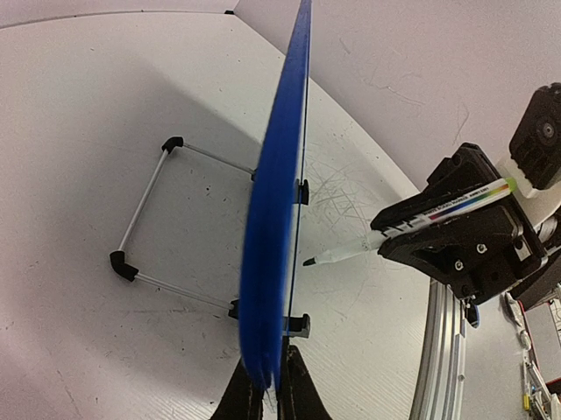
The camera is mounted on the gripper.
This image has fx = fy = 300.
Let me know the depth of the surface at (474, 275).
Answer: From the viewpoint of this photo, the surface at (474, 275) is 16.3 cm away.
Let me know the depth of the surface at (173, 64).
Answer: From the viewpoint of this photo, the surface at (173, 64) is 38.9 cm away.
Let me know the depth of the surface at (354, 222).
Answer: From the viewpoint of this photo, the surface at (354, 222) is 41.7 cm away.
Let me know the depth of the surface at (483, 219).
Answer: From the viewpoint of this photo, the surface at (483, 219) is 13.6 cm away.
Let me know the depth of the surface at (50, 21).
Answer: From the viewpoint of this photo, the surface at (50, 21) is 29.0 cm away.
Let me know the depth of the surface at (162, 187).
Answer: From the viewpoint of this photo, the surface at (162, 187) is 26.4 cm away.
